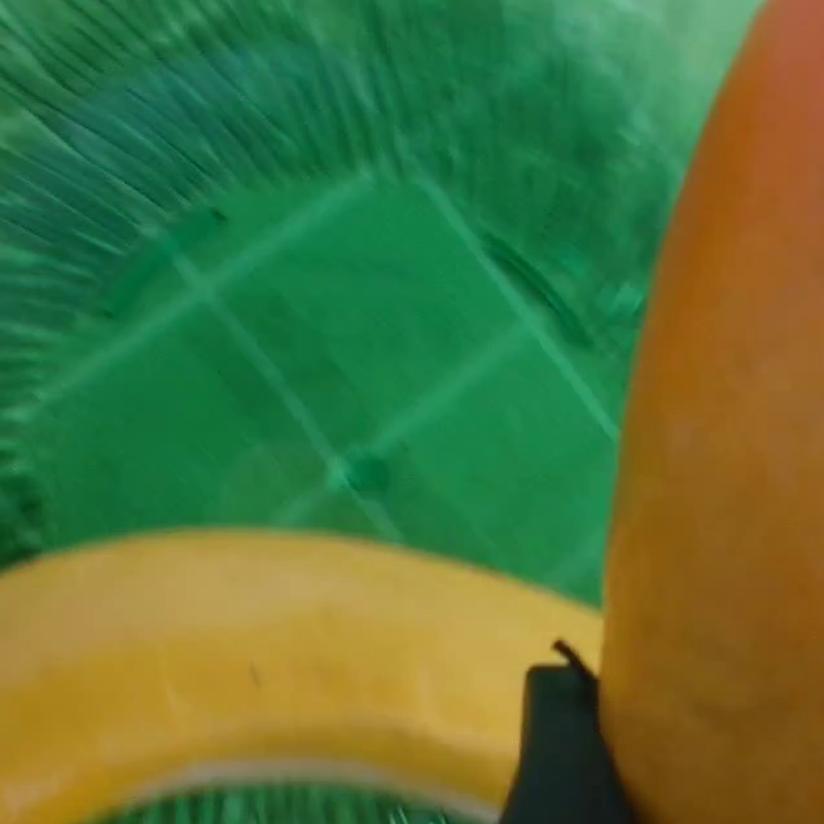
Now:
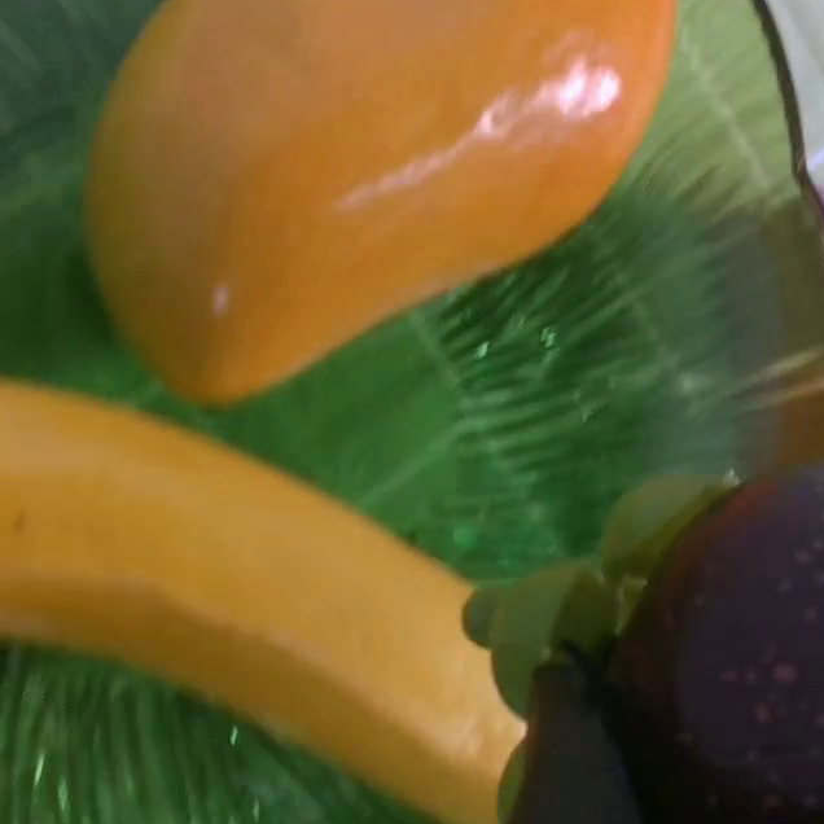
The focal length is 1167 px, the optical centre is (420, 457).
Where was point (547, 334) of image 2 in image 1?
hidden
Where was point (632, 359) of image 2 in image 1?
out of view
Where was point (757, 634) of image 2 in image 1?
moved
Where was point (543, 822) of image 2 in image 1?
on the gripper
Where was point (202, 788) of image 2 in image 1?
out of view
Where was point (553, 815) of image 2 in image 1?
on the gripper
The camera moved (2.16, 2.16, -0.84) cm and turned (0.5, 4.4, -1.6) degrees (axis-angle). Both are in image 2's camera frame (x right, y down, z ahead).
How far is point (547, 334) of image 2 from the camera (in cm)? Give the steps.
In image 1: hidden, so can't triangulate
Depth ~ 28.0 cm
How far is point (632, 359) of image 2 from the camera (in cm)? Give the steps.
In image 1: out of view, so can't triangulate
Depth ~ 27.6 cm
